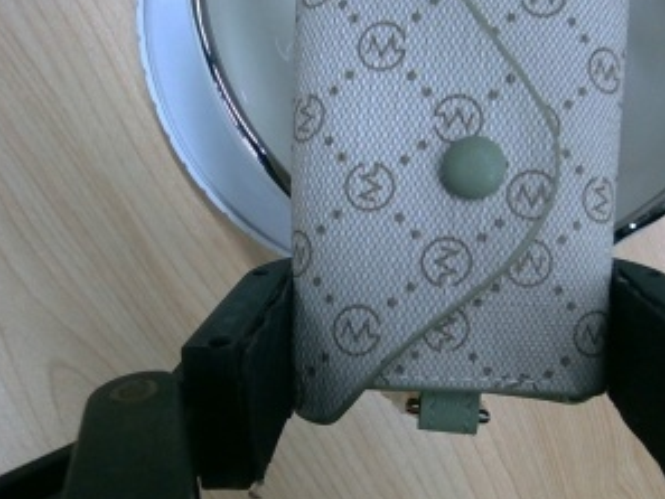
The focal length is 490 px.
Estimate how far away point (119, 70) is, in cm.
15.8
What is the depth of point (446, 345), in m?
0.084
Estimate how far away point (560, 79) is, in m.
0.081
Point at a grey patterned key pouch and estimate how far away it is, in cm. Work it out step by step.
Position in the image: (453, 251)
Edge pixels: (294, 206), (612, 206)
Apparent size = 612 - 294 = 318 px
True size ≈ 5.5 cm
Depth = focal length * true size / apparent size = 490 * 5.5 / 318 = 8.5 cm
